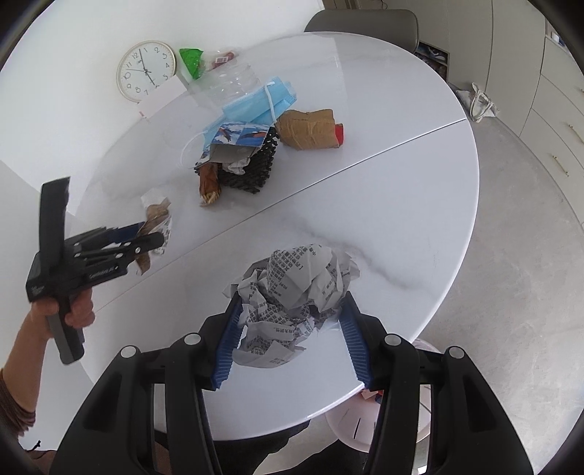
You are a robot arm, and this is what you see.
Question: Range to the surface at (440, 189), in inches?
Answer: 8.2 inches

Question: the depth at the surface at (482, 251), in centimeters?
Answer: 73.9 centimeters

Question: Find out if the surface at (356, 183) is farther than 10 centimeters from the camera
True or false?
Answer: True

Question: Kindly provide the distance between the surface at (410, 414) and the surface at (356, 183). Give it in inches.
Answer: 9.2 inches

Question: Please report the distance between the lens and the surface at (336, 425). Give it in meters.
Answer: 0.328 meters

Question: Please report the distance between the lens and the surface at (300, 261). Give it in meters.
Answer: 0.113 meters

